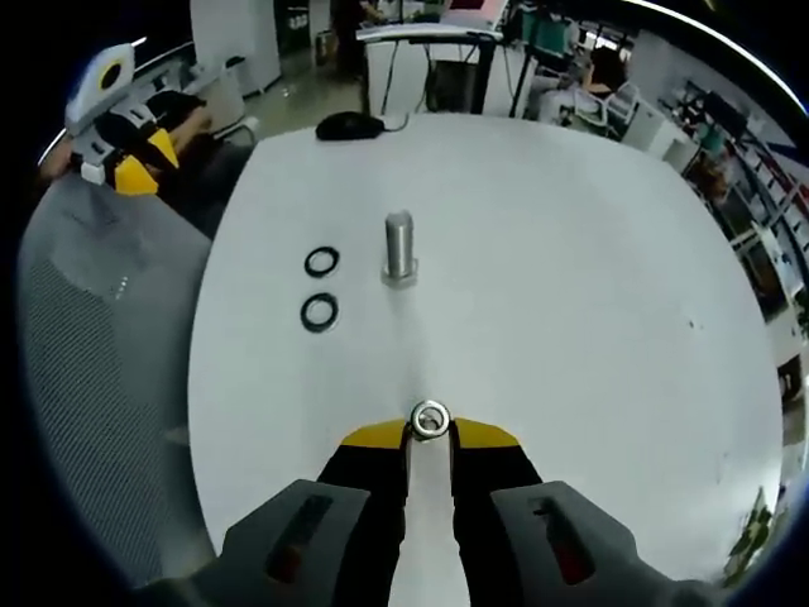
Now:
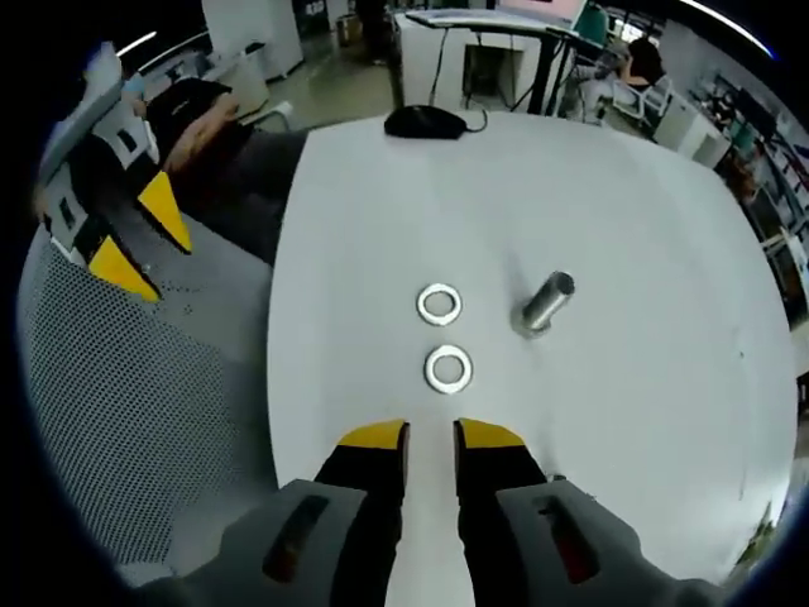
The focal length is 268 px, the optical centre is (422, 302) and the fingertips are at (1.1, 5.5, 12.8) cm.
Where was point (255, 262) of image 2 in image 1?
[198, 237]
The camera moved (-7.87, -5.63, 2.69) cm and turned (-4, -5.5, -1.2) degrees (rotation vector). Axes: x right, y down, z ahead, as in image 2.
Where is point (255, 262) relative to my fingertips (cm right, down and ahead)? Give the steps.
Match in image 1: (198, 237)
Lens distortion: too large to triangulate
Depth ≈ 22.0 cm
Right of the camera ≈ -16.0 cm
Down from the camera ≈ -3.8 cm
Offset = (right, down, depth) - fingertips = (-16.0, -3.8, 22.0) - (1.1, 5.5, 12.8) = (-17.1, -9.3, 9.2) cm
Between the fingers? no
